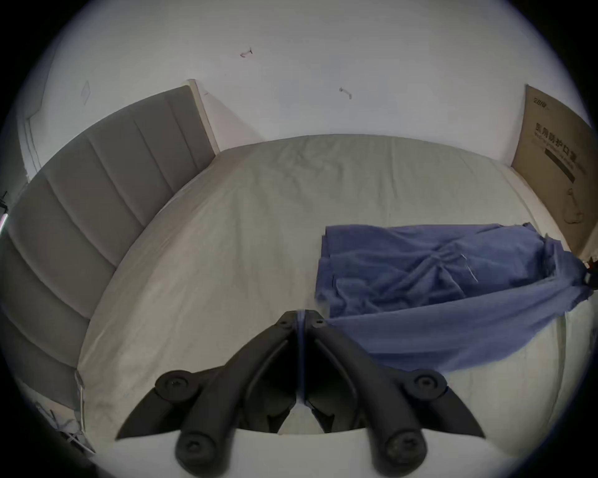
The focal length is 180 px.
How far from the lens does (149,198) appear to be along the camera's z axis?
1.298 feet

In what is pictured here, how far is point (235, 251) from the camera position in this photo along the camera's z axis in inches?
10.35

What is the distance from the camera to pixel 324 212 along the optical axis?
0.29 m

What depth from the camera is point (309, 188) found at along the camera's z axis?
1.142ft

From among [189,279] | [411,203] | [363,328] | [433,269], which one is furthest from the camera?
[411,203]

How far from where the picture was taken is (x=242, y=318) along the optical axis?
0.624 feet

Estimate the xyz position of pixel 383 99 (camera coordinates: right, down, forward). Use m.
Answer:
(0.302, -0.503, 0.457)

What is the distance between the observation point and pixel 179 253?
283 mm

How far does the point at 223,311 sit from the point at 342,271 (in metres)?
0.15

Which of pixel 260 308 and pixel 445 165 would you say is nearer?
pixel 260 308

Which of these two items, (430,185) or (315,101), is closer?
(430,185)

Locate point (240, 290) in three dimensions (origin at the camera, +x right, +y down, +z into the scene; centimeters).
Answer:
(-7.6, 6.5, 21.6)

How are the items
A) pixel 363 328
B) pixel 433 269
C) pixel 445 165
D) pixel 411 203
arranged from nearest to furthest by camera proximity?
pixel 363 328 < pixel 433 269 < pixel 411 203 < pixel 445 165

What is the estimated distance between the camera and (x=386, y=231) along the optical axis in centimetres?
21.5

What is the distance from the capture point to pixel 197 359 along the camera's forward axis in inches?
6.17

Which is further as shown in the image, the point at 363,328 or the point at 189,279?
the point at 189,279

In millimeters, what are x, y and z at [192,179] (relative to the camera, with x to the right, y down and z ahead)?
(-375, -213, 529)

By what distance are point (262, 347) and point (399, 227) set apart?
0.24 metres

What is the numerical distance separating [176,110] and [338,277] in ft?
2.42

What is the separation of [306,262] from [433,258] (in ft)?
0.54

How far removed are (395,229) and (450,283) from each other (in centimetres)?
11.0

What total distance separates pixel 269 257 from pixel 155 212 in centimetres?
44.9

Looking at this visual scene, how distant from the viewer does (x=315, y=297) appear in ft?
0.64
